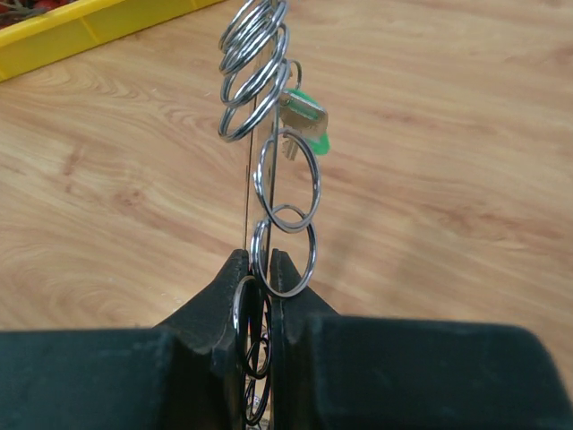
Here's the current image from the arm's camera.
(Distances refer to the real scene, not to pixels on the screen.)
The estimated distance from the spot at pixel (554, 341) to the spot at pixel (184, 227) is 29.1 cm.
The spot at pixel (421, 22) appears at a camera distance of 39.7 cm.
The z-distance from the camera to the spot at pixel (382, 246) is 31.2 cm.
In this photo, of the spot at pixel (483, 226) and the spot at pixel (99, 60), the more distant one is the spot at pixel (99, 60).
